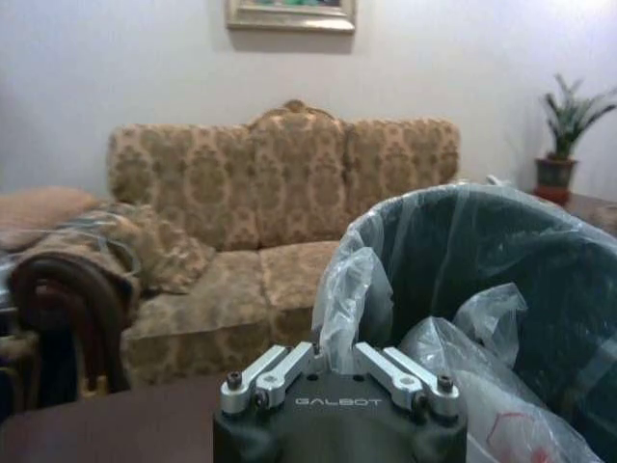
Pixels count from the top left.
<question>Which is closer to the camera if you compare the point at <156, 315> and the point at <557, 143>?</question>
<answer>The point at <156, 315></answer>
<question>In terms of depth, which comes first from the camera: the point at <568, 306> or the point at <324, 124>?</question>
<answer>The point at <568, 306></answer>
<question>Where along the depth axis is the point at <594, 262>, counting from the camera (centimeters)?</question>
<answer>Approx. 22.6 centimeters</answer>
